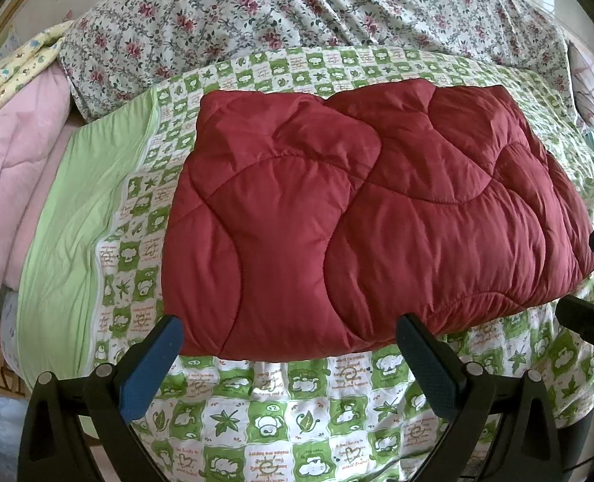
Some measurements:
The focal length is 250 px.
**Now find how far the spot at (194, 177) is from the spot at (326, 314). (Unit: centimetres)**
Around 18 cm, point to point.

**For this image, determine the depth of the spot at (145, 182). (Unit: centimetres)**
About 37 cm.

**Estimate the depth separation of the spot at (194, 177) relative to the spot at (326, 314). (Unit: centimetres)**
Something like 6 cm.

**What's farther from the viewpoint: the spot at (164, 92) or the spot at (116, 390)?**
The spot at (164, 92), I'd say.

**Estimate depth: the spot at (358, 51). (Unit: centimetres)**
Maybe 45 cm.

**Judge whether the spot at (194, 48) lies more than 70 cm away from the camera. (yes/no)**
No.

